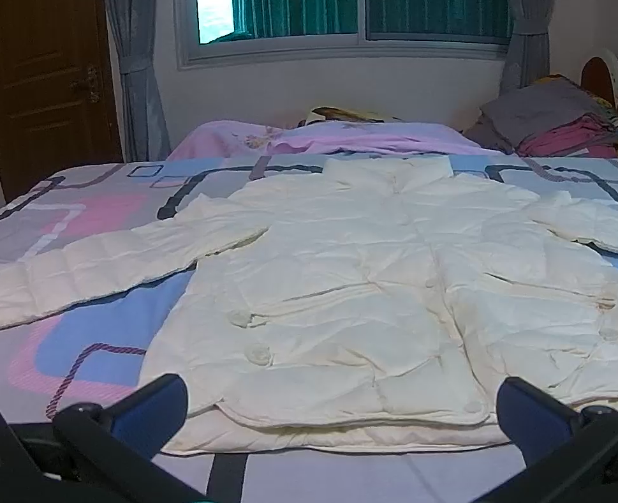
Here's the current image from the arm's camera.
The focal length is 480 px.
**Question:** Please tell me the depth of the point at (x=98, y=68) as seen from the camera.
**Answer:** Looks like 1.95 m.

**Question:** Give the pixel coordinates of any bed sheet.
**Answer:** (x=5, y=344)

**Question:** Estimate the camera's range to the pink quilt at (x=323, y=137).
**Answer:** It's about 1.11 m away.

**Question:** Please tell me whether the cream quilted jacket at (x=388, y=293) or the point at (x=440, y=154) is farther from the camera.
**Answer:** I'd go with the point at (x=440, y=154).

